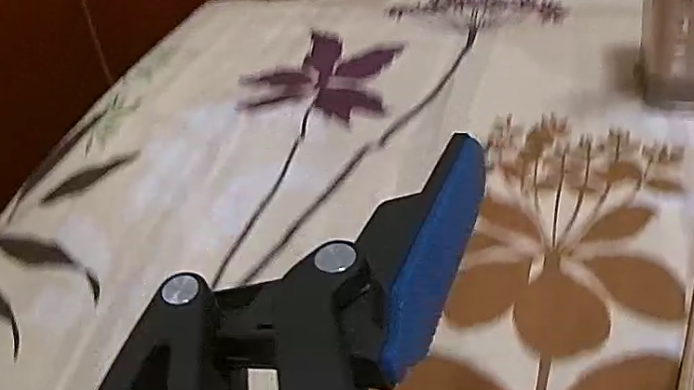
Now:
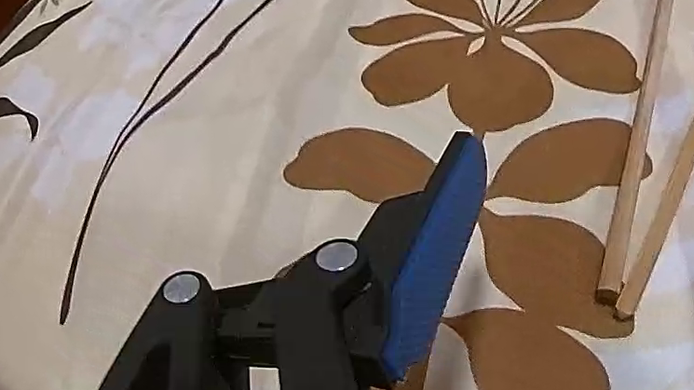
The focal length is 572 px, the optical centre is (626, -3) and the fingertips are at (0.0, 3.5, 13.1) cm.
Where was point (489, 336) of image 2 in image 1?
out of view
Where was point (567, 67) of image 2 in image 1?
[622, 293]
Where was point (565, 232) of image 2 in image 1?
out of view
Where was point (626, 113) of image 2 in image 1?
[677, 343]
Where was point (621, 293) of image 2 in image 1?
out of view
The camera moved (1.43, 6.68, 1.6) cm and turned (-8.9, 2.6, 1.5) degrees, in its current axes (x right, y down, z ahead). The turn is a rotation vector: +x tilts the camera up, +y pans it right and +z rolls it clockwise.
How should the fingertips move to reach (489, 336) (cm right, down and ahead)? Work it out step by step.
In image 1: out of view, so can't triangulate
Depth: about 13.4 cm
Right of the camera: about -3.8 cm
Down from the camera: about 9.3 cm
From the fingertips = (right, down, depth) - fingertips = (-3.8, 9.3, 13.4) - (0.0, 3.5, 13.1) = (-3.8, 5.8, 0.3) cm
Between the fingers? no
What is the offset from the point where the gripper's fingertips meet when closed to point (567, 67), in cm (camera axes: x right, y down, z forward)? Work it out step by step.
In image 1: (622, 293)
Lens distortion: too large to triangulate
Depth: about 23.1 cm
Right of the camera = (x - centre x) * depth / focal length = (567 - 626) * 23.1 / 572 = -2.4 cm
Down from the camera = (y - centre y) * depth / focal length = (67 - (-3)) * 23.1 / 572 = 2.8 cm
From the fingertips = (right, down, depth) - fingertips = (-2.4, 2.8, 23.1) - (0.0, 3.5, 13.1) = (-2.4, -0.7, 10.0) cm
Between the fingers? no
